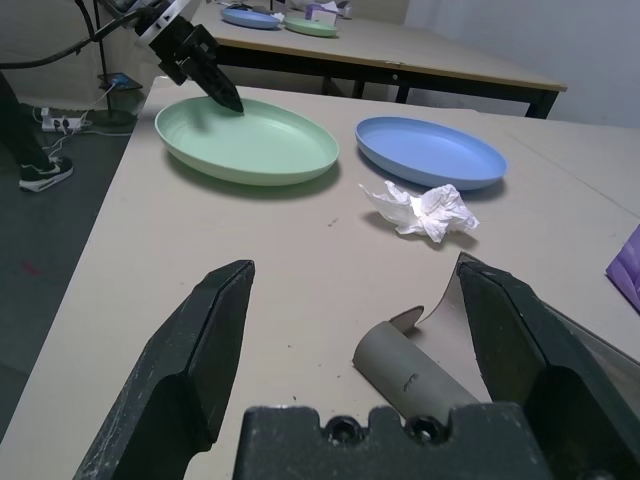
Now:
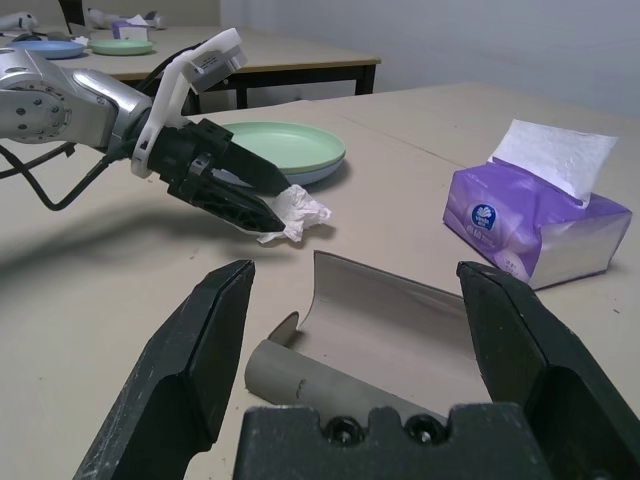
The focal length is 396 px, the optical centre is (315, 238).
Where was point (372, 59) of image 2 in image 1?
[556, 85]
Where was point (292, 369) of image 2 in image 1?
[407, 358]
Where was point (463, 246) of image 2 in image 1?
[623, 303]
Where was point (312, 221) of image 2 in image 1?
[457, 226]
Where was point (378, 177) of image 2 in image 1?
[537, 205]
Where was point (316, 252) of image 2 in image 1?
[462, 253]
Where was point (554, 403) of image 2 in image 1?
on the gripper
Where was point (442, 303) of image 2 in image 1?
[595, 354]
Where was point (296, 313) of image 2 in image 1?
[421, 308]
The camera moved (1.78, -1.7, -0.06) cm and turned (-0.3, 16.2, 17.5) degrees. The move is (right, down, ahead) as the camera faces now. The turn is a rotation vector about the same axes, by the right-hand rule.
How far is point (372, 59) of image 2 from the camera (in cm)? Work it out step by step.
Same point in image 1: (556, 85)
Lens distortion: small
With the camera's turn undone = (556, 85) rotated by (0.3, -16.2, -17.5) degrees = (375, 55)
Parallax in y = 55 - 59 = -4 px, too small to triangulate
Depth ≈ 144.3 cm
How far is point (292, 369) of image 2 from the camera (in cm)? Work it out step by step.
Same point in image 1: (407, 358)
Lens distortion: small
With the camera's turn undone = (407, 358) rotated by (0.3, -16.2, -17.5) degrees = (325, 336)
Parallax in x = 325 - 292 = 33 px
Pixels from centre = 325 - 315 = 10 px
Depth = (focal length × move right - pixels from centre × move ahead) / parallax = (396 × 1.78 - 10 × (-0.06)) / 33 = (704.88 - (-0.6)) / 33 = 705.48 / 33 = 21.4 cm
